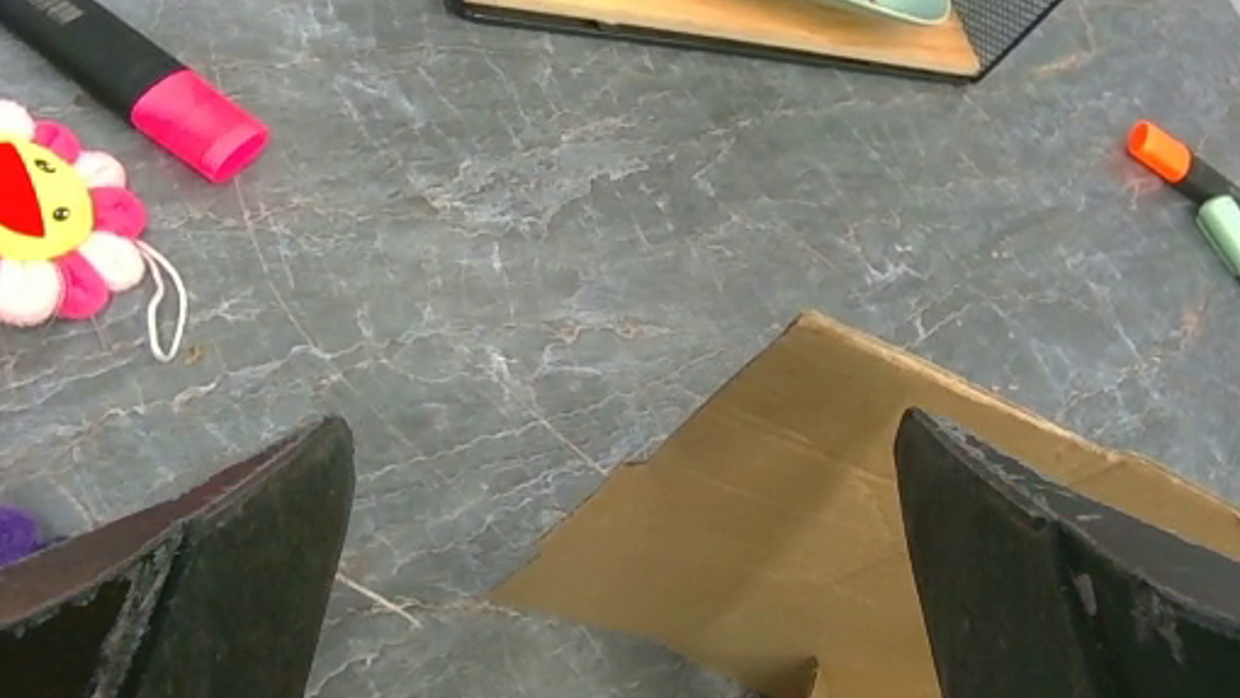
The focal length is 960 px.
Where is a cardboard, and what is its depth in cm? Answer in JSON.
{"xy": [747, 548], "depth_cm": 22.9}
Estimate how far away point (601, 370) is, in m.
0.337
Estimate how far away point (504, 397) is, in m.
0.316
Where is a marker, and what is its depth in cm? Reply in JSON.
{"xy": [147, 86], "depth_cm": 29.7}
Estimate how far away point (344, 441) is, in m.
0.150
